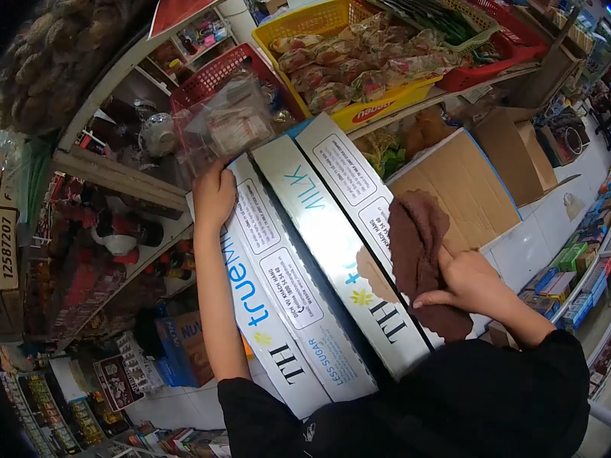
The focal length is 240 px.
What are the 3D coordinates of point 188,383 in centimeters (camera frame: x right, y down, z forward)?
(-44.2, 56.5, 65.6)

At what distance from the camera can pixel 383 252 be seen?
296 millimetres

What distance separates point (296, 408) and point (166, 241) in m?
0.473

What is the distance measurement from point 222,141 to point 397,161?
1.682 feet

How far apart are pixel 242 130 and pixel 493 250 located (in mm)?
1475

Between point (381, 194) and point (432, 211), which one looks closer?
point (432, 211)

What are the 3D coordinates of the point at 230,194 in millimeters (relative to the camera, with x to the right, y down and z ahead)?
(-104, -48, 314)

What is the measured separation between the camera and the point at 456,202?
1.688 feet

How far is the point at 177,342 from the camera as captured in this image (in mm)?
674

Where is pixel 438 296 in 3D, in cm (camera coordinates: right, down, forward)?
(16.5, 8.6, 25.4)

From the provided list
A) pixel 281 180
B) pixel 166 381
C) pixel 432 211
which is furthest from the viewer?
pixel 166 381

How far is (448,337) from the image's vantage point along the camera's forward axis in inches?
10.05

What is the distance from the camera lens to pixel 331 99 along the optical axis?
33.4 centimetres

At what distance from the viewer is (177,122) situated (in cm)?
43.8

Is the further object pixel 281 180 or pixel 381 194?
pixel 281 180

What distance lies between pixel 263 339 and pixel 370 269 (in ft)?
0.569

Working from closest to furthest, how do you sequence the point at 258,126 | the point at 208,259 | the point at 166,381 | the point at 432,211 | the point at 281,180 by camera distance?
the point at 432,211
the point at 208,259
the point at 281,180
the point at 258,126
the point at 166,381

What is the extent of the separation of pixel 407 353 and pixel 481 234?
0.412 meters

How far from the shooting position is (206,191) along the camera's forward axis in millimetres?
300

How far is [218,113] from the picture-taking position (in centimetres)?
39.2

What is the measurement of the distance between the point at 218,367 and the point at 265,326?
0.318 feet

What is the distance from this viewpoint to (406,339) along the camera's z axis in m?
0.265

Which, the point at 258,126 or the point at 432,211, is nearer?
the point at 432,211
